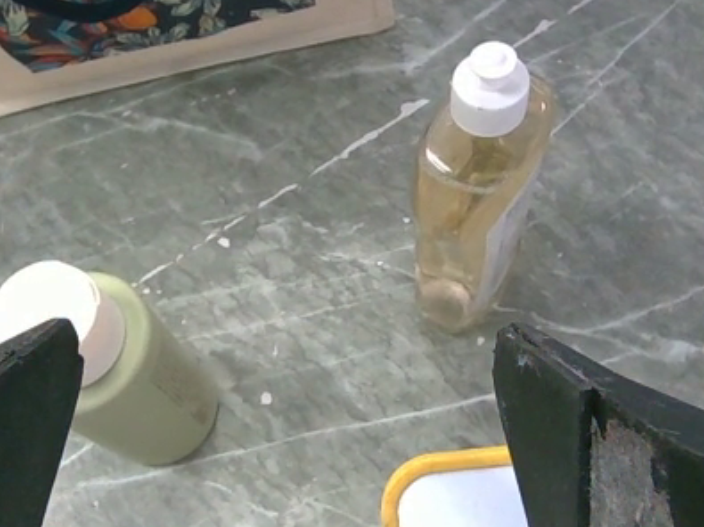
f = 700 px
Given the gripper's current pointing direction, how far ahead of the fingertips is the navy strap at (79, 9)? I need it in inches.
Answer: 12.1
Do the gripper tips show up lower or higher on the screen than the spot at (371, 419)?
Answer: higher
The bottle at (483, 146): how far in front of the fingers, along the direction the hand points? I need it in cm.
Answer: 13.4
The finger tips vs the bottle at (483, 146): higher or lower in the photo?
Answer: lower
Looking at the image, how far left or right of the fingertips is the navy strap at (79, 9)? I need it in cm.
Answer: 14.3 left
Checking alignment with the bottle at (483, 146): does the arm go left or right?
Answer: right
